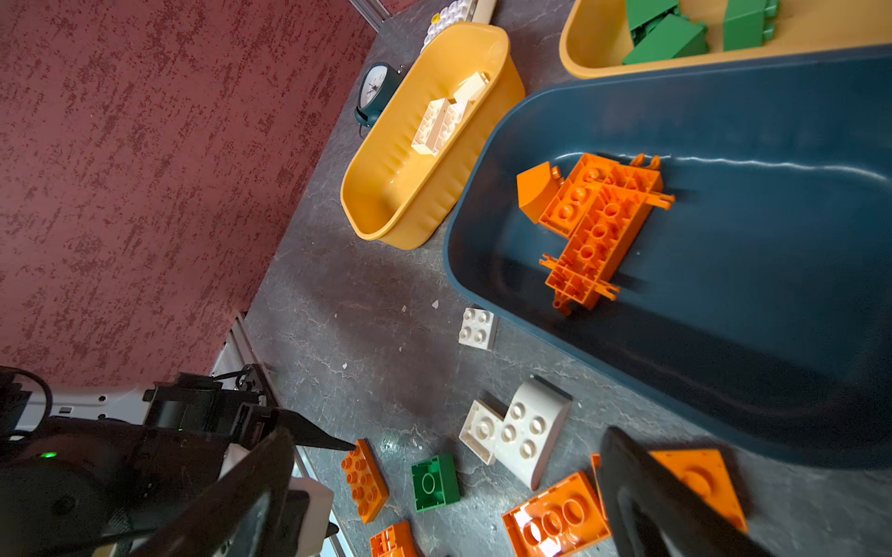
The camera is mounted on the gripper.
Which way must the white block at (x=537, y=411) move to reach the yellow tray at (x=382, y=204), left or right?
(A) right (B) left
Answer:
(B)
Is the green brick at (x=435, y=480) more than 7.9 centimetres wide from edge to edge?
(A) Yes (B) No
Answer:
(B)
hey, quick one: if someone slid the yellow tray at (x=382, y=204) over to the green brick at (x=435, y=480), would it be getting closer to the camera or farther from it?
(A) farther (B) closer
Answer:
(B)
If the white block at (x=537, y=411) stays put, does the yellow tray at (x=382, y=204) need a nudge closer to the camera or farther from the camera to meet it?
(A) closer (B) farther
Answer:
(A)
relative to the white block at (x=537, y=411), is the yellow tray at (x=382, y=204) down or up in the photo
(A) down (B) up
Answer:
(B)
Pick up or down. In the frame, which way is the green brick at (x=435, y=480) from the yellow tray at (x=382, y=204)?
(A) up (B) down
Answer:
(B)
